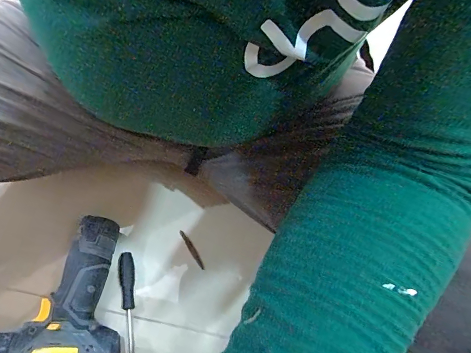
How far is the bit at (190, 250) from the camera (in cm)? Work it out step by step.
Opposite edges: (180, 230), (204, 269)
True size ~ 6.4 cm
Apparent size = sqrt((204 - 180)**2 + (269 - 230)**2) = 46 px
Focal length ~ 330 px
Depth = focal length * true size / apparent size = 330 * 6.4 / 46 = 45.9 cm
